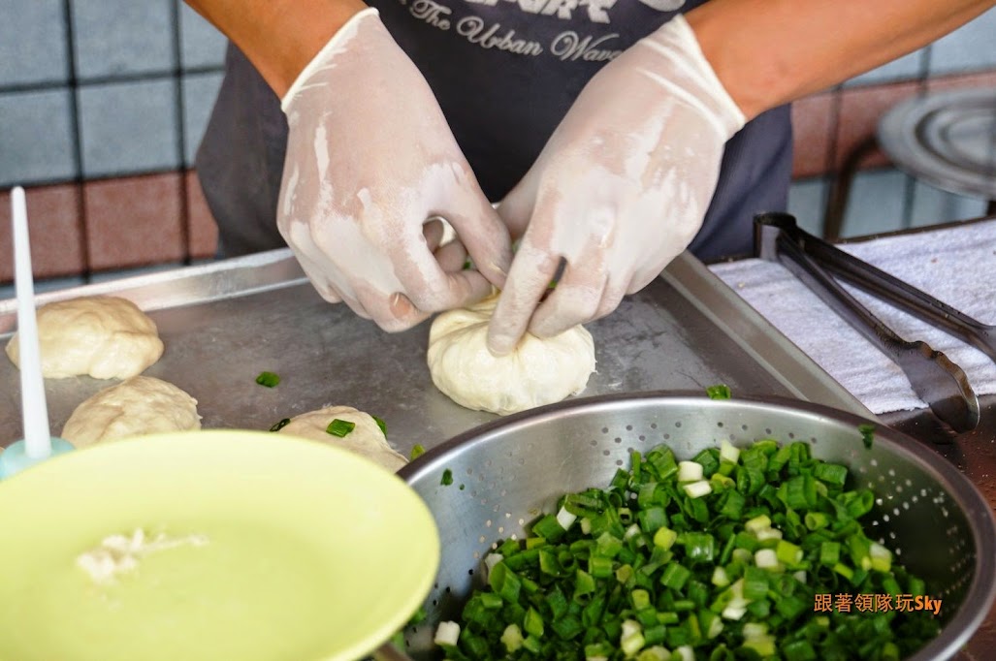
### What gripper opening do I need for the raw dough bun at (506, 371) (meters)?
approximately 0.084 m

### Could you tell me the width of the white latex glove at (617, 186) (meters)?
approximately 0.084 m

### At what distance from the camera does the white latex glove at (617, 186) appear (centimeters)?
approximately 81.7 cm

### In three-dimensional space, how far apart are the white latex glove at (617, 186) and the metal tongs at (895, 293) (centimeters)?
approximately 19.1 cm

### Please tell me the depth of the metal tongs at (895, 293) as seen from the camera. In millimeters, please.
approximately 916 mm

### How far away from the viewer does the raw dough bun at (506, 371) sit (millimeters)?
approximately 883 mm

